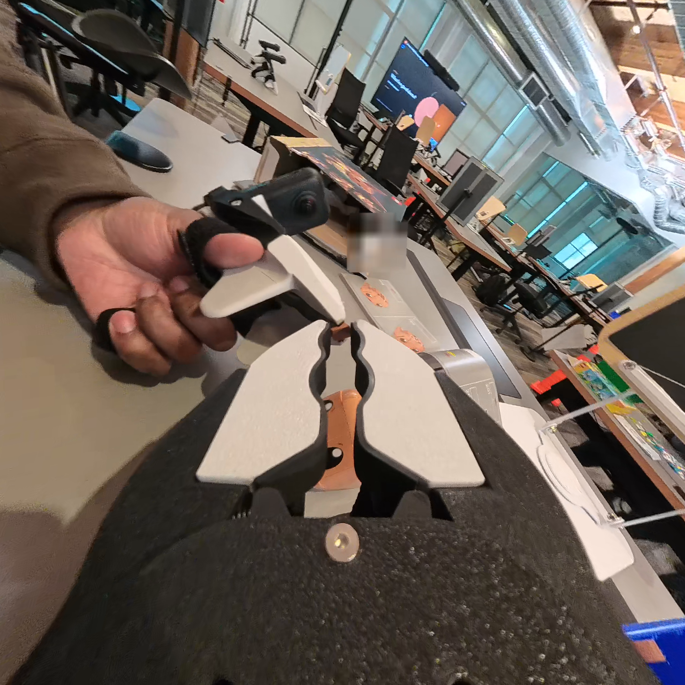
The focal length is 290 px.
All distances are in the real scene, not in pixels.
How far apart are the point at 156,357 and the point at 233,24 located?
6.540 metres

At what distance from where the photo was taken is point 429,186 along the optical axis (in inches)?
130.94

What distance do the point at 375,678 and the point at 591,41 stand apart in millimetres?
6269

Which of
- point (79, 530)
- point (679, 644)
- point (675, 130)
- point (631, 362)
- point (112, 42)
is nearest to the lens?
point (79, 530)

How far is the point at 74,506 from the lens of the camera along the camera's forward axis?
144 millimetres

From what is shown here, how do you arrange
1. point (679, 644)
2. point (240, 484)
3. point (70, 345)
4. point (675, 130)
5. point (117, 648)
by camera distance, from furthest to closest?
point (675, 130), point (679, 644), point (70, 345), point (240, 484), point (117, 648)

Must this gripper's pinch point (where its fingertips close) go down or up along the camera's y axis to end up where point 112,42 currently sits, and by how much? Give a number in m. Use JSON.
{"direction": "up", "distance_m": 0.340}

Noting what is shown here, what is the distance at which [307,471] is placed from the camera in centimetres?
7.1

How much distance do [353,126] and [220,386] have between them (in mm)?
5236

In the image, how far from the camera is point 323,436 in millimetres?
73

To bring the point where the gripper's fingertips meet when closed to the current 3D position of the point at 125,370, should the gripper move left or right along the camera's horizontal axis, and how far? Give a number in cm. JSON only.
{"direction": "left", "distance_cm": 14.8}

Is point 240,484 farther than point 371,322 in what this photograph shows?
No

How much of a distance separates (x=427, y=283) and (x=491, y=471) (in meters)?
0.648

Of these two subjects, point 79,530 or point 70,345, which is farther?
point 70,345

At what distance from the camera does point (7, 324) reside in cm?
17.7

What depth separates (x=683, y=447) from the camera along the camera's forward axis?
5.139ft

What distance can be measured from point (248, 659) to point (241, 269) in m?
0.147

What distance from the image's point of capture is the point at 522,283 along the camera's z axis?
354.3cm

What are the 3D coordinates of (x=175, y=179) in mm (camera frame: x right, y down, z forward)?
(-221, -215, 379)

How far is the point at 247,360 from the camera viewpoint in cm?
25.7

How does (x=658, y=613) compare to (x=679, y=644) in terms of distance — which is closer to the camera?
(x=679, y=644)

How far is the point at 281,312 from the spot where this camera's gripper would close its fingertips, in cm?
5.9

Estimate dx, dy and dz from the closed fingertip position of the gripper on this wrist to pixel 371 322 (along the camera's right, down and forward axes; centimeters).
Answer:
(4.2, -2.1, 27.1)

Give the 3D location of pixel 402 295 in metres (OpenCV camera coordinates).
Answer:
(0.115, -0.089, 0.545)

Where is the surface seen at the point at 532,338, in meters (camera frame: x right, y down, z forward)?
(2.876, -0.068, 4.359)

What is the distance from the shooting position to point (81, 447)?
16.0 cm

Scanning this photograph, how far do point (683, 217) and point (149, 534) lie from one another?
7989 millimetres
